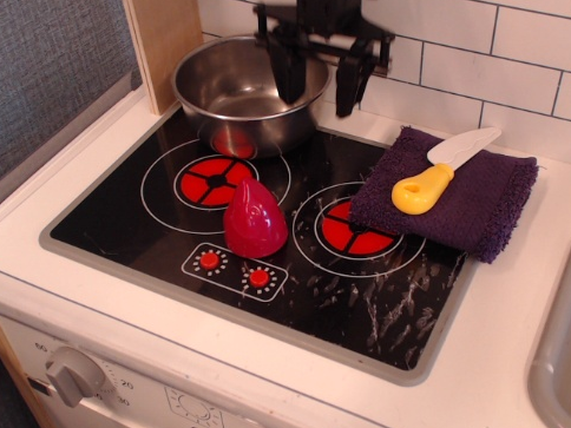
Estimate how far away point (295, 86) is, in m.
0.527
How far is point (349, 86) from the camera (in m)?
0.491
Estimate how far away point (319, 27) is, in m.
0.474
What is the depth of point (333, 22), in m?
0.468
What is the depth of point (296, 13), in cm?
48.9
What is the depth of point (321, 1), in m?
0.460
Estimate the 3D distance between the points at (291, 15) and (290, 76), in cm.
4.4
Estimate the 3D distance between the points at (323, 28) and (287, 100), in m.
0.069
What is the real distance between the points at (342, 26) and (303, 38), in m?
0.035
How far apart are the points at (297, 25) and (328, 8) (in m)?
0.028
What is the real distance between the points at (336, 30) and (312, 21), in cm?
1.7
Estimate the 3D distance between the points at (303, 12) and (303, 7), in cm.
0.3
